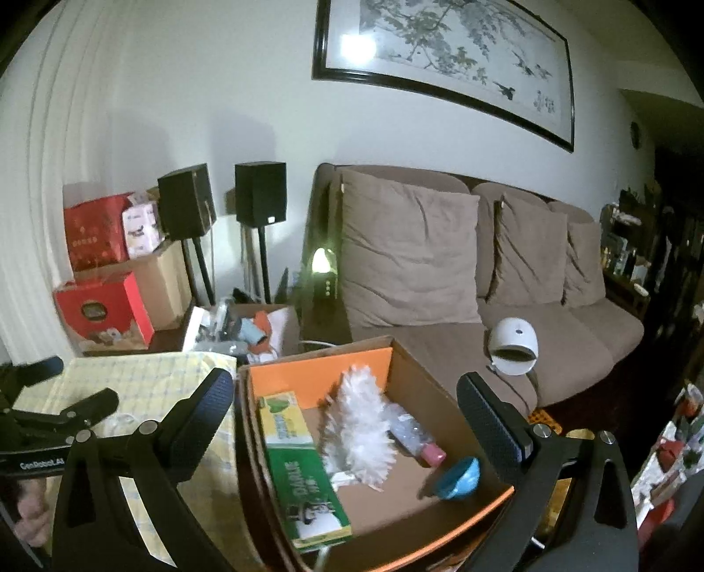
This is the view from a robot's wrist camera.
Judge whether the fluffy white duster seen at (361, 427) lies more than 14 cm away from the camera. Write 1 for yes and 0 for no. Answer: 1
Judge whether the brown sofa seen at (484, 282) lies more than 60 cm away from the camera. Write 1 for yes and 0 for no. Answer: 1
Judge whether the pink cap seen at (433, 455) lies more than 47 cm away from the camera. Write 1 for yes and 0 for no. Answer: 0
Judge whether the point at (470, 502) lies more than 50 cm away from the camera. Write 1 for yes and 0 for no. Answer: 0
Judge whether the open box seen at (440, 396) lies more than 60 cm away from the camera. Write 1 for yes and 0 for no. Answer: 0
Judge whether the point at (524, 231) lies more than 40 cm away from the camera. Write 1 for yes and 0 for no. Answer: 1
